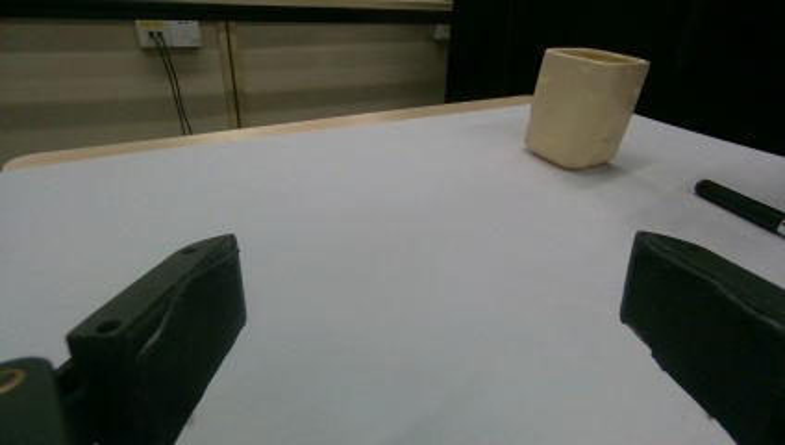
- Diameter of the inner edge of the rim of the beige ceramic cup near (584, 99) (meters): 0.082
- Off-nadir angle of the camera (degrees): 58
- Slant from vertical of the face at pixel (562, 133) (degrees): 3
